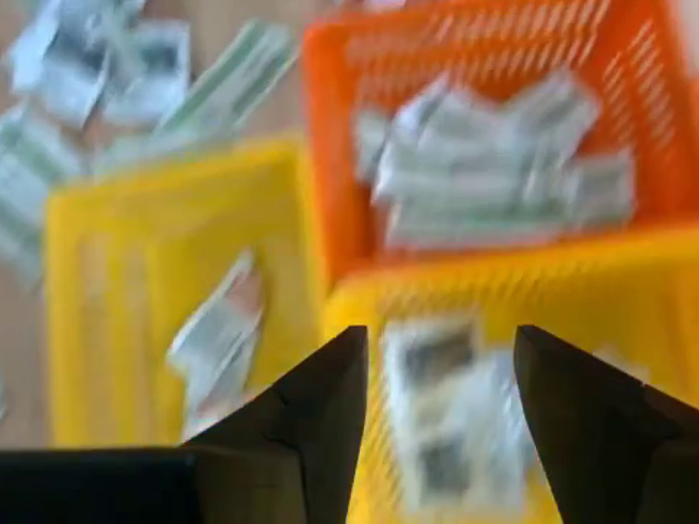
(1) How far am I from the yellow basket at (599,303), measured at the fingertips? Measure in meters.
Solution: 0.137
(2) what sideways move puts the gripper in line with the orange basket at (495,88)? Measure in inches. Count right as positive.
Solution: +1.4
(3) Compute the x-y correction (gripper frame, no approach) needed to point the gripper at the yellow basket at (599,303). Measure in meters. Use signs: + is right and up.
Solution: (+0.080, -0.040)
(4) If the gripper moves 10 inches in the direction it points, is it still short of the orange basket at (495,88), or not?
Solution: Nope.
